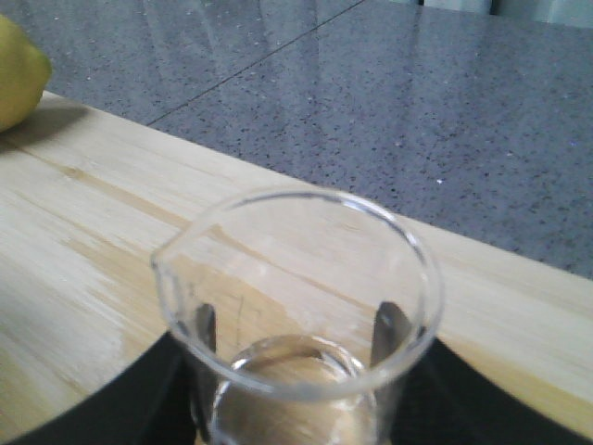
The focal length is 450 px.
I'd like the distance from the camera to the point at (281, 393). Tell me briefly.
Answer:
The distance from the camera to the point at (281, 393) is 8.7 centimeters.
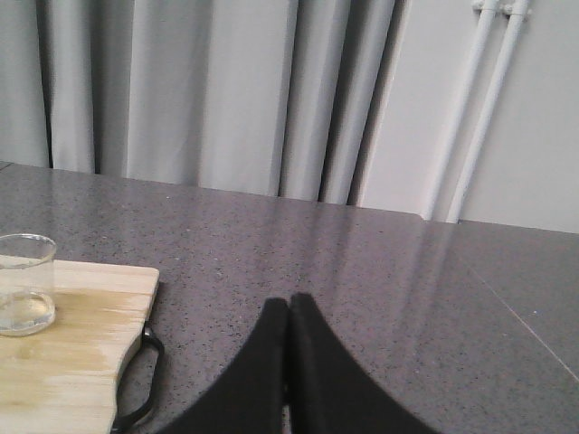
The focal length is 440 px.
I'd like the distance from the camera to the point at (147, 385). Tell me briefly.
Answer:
The distance from the camera to the point at (147, 385) is 32.4 centimeters.
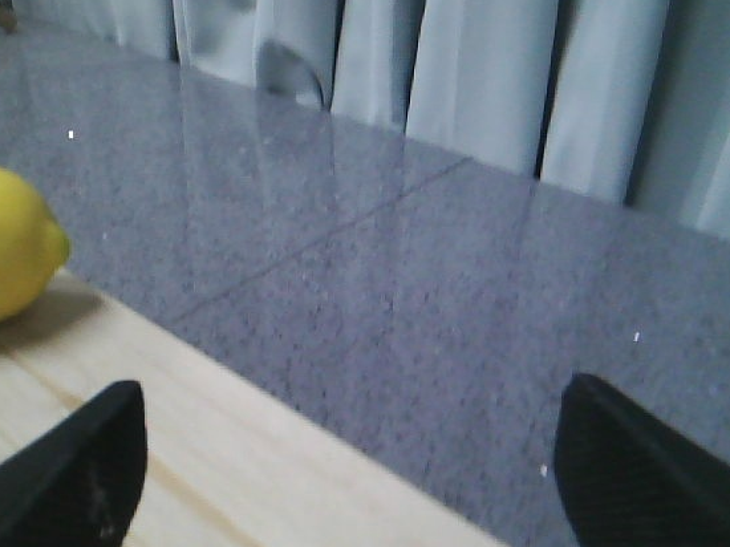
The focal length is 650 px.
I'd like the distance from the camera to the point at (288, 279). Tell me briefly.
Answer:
The distance from the camera to the point at (288, 279) is 35.4 centimeters.
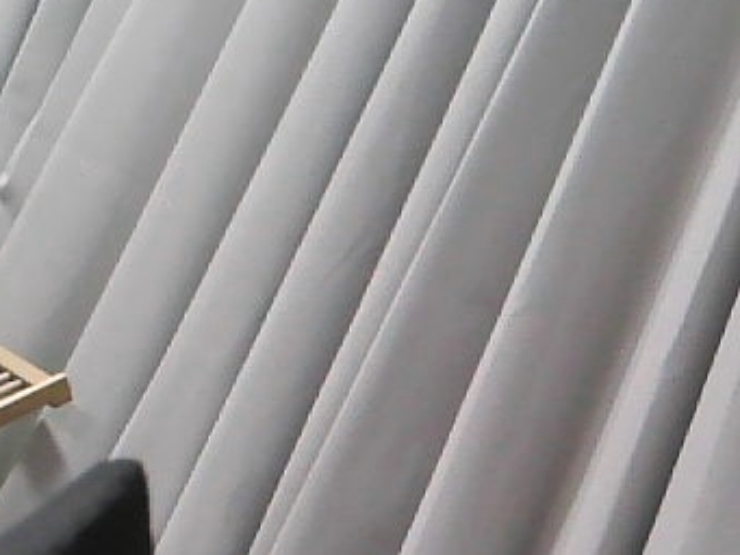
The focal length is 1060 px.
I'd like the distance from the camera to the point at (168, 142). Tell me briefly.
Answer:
The distance from the camera to the point at (168, 142) is 108.7 centimeters.
